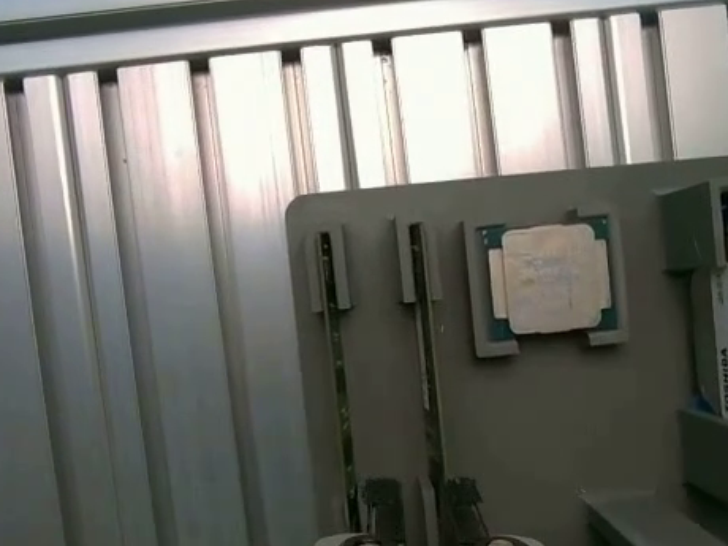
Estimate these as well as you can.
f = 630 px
how far away is the spot at pixel (x=537, y=268) from the camera in this shot
Roughly is fine. Write numbers in words.
Answer: two hundred fifty-two millimetres
Is the gap between the camera and the spot at pixel (x=309, y=185) smaller than 400 millimetres? (yes/no)
Answer: yes
So how far away from us is the spot at pixel (x=529, y=299) in this picture? Roughly is fine. Write numbers in words.
Answer: two hundred fifty-two millimetres
Camera-to-spot at pixel (x=703, y=38) range? Roughly is fine. Write numbers in words.
Answer: two hundred seventy-nine millimetres
What distance separates the spot at pixel (x=415, y=239) from the camera? Roughly is fine. Write numbers in words.
Answer: two hundred forty-six millimetres
Measure how far the spot at pixel (x=529, y=299) and the spot at pixel (x=415, y=239) are from each other. Roughly is fine. Write numbers in words.
Answer: fifty-three millimetres
